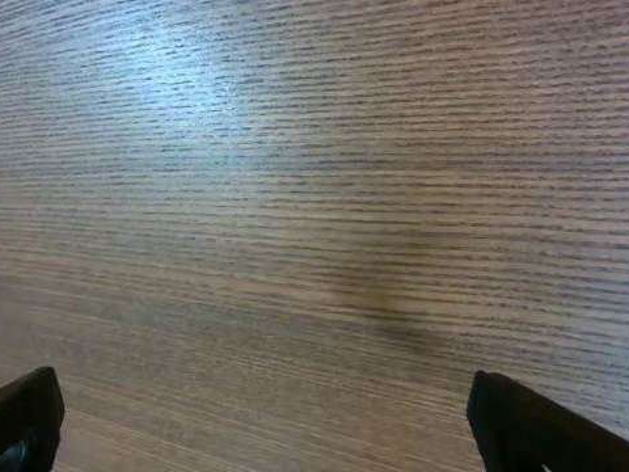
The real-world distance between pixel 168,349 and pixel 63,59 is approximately 124 millimeters.
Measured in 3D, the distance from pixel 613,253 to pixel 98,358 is 209 millimeters.
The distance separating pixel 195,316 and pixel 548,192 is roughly 129 millimeters.
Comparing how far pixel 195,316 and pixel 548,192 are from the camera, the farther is pixel 195,316.
